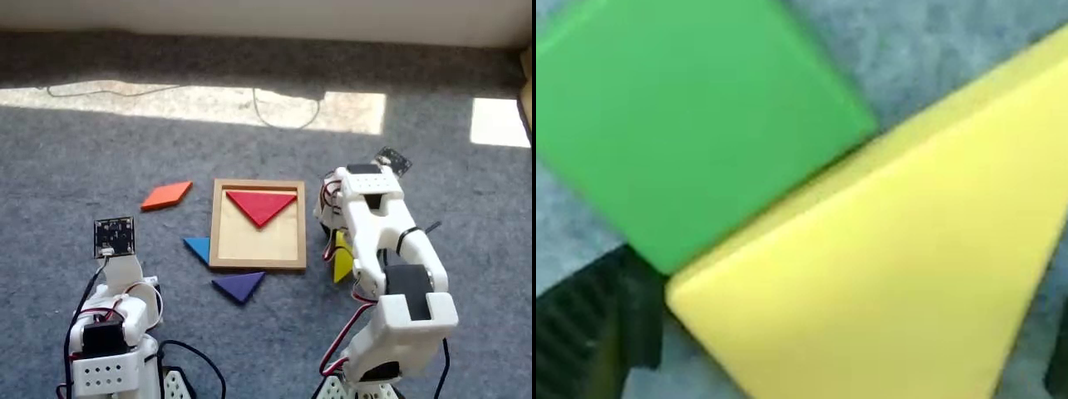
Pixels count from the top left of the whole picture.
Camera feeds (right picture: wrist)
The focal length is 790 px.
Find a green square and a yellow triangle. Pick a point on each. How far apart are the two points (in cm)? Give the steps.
Green square: pixel (671, 87), depth ≈ 9.2 cm
Yellow triangle: pixel (900, 255), depth ≈ 10.0 cm
Gap in the image plane ≈ 3.5 cm
Depth gap = 10.0 - 9.2 = 0.8 cm
Total distance = sqrt(gap in the image plane^2 + depth gap^2) = sqrt(3.5^2 + 0.8^2) = 3.6 cm
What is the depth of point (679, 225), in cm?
10.0
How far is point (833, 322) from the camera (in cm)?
10.5
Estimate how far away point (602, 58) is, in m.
0.091
